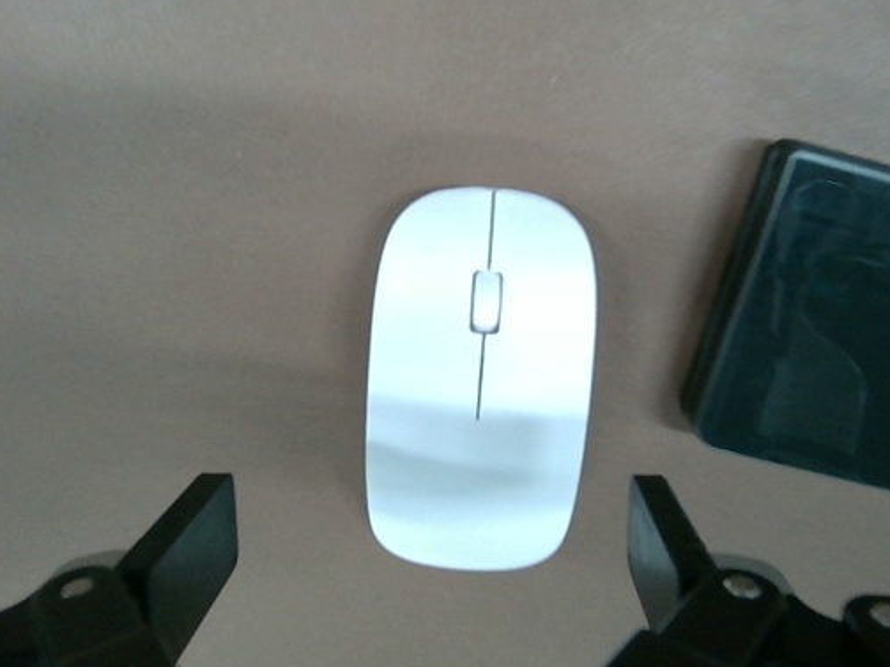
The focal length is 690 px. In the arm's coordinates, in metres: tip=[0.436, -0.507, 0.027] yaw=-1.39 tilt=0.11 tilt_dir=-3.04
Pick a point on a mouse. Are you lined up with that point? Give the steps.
Mouse: at (483, 375)
Spot straight below the gripper: (435, 505)
Gap right in the picture ≈ 0.013 m
Gap up in the picture ≈ 0.035 m
Picture right, in the arm's axes = (cos(yaw), sin(yaw)) = (cos(-1.39), sin(-1.39)) = (0.180, -0.984)
Picture up, in the arm's axes = (-sin(yaw), cos(yaw)) = (0.984, 0.180)
Move = gap right × picture right + gap up × picture up = 0.013 × (0.180, -0.984) + 0.035 × (0.984, 0.180) = (0.037, -0.006) m
New position = tip + move = (0.436, -0.507) + (0.037, -0.006) = (0.473, -0.513) m
Length of the move = √(0.037² + (-0.006)²) = 0.037 m
Lined up (within 0.02 m)? 0.037 ≥ 0.02, so no
